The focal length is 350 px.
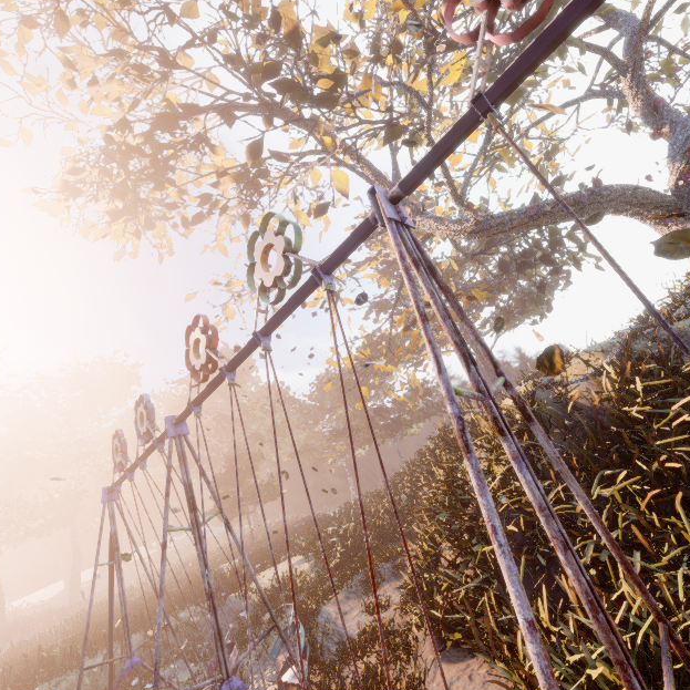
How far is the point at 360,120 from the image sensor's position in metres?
12.4

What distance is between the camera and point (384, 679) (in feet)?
23.5

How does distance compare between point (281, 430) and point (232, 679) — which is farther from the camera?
point (281, 430)

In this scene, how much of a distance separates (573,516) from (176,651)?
16265 millimetres

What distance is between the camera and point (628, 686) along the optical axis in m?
2.06

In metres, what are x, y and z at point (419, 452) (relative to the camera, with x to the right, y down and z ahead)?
(5.43, 7.87, 25.87)

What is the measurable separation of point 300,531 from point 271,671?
21287 millimetres

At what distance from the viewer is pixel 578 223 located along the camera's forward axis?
234 centimetres

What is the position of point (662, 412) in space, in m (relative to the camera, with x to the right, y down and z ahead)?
(6.68, 1.42, 7.43)

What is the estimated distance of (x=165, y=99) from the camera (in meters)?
16.7

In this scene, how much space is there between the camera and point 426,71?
1141 cm

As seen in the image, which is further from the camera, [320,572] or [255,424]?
[255,424]

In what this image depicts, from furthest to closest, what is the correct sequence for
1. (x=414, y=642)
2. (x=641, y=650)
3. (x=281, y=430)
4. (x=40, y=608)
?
(x=40, y=608) > (x=281, y=430) > (x=414, y=642) > (x=641, y=650)

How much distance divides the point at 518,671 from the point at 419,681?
2.00m

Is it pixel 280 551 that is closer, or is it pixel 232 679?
pixel 232 679

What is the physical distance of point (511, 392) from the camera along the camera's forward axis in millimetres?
3075

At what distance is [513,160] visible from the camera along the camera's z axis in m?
19.1

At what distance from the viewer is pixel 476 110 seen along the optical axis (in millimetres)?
2667

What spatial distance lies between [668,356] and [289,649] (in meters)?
10.5

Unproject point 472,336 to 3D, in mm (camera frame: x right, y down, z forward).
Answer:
(1142, -78, 3179)

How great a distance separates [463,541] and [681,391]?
5.68m

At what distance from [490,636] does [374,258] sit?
133ft

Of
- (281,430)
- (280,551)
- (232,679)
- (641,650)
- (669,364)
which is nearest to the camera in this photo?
(641,650)
